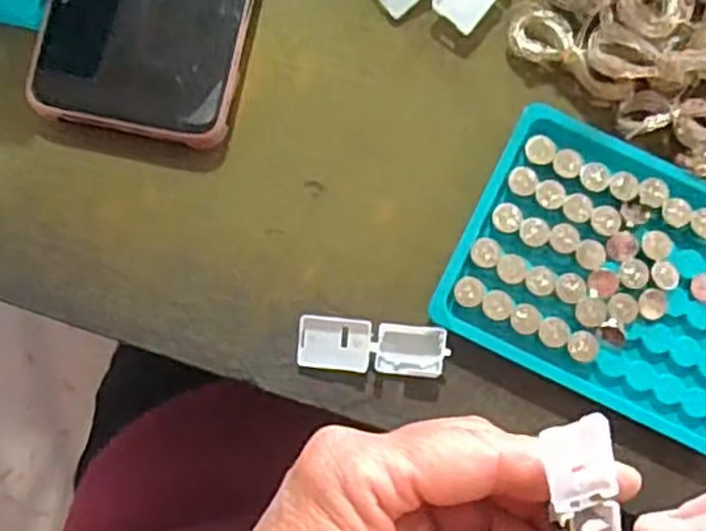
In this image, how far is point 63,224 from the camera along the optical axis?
309 mm

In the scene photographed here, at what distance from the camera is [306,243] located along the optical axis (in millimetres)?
306

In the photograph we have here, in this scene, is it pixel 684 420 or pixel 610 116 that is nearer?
pixel 684 420

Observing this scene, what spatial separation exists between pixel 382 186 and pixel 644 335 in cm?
11.6

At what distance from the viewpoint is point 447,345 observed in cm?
28.6

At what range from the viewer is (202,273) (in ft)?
1.00

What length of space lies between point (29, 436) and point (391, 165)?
0.83m

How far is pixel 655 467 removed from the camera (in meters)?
0.29

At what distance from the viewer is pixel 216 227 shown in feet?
1.01

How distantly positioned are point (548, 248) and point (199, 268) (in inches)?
5.29

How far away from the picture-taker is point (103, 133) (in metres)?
0.31

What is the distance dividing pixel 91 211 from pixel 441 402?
156mm

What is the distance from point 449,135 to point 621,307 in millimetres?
96

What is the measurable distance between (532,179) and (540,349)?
0.07 meters

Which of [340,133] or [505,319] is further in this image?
[340,133]

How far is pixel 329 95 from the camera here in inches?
12.68

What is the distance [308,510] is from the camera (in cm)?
20.8

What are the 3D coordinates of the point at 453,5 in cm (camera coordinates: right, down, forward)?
(4.1, -10.2, 32.0)

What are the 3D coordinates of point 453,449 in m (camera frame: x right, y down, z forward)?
(0.029, 0.053, 0.217)

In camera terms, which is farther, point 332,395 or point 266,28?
point 266,28

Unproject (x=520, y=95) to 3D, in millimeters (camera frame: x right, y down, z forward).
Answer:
(68, -68, 319)
